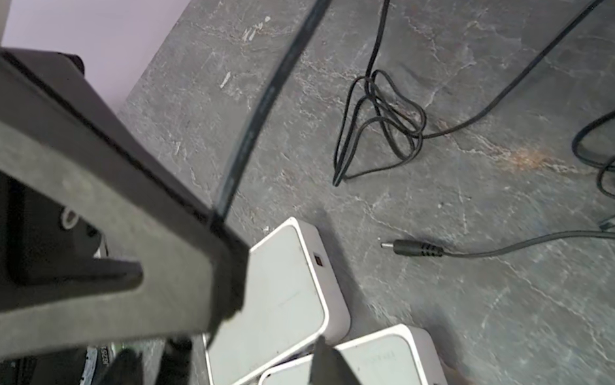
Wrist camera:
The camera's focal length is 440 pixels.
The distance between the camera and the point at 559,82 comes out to 0.24 m.
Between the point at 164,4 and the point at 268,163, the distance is 0.34 m.
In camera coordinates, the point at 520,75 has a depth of 0.25 m.
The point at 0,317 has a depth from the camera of 0.08 m.
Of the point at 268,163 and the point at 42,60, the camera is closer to the point at 42,60.
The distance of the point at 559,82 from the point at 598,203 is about 0.06 m.
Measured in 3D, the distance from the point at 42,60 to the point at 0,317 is 0.06 m.
